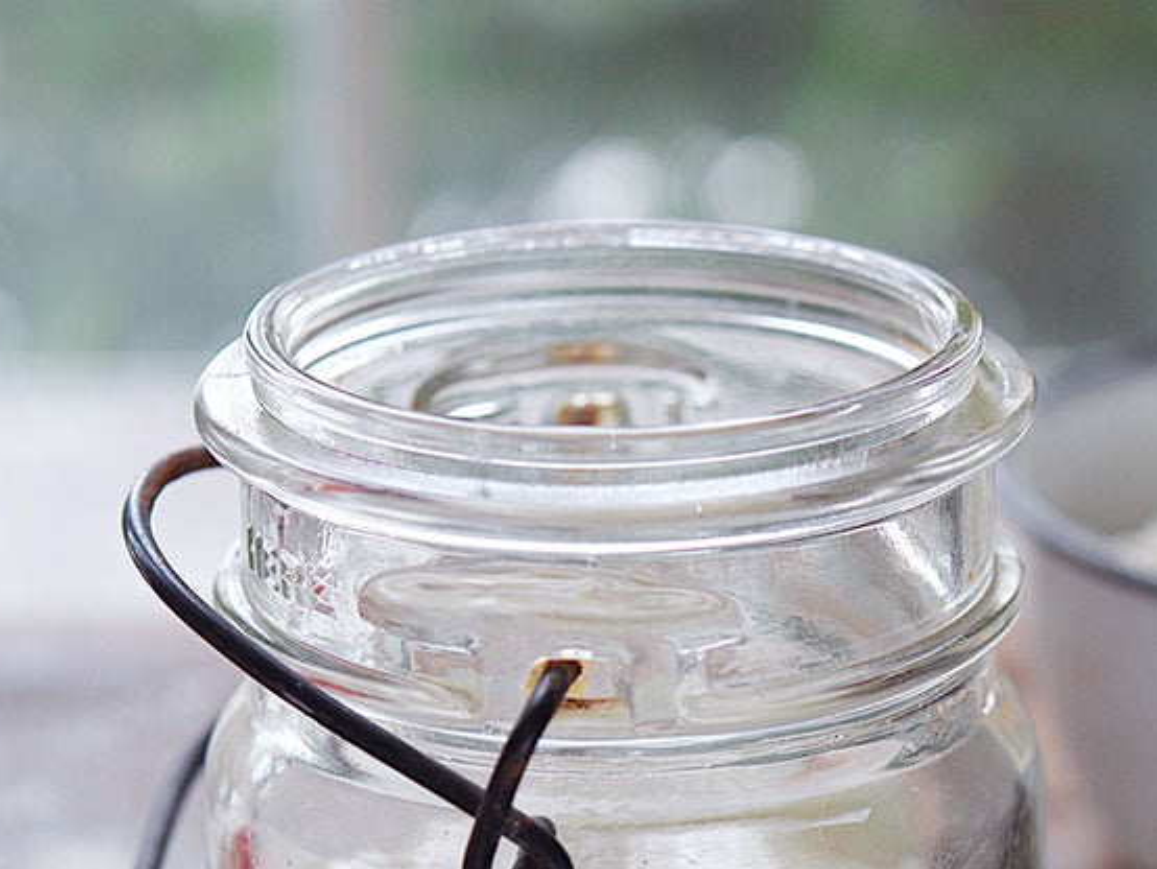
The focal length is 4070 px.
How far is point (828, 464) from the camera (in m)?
0.411
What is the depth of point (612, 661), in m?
0.413
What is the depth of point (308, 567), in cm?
42.7
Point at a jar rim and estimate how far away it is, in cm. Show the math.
Pixel: (629, 481)
Opposite edges: (199, 387), (1026, 379)
Size in the image = sqrt((1026 - 199)**2 + (387 - 379)**2) = 827 px
True size ~ 8.7 cm
Distance from the camera = focal length * true size / size in the image = 4070 * 8.7 / 827 = 42.8 cm
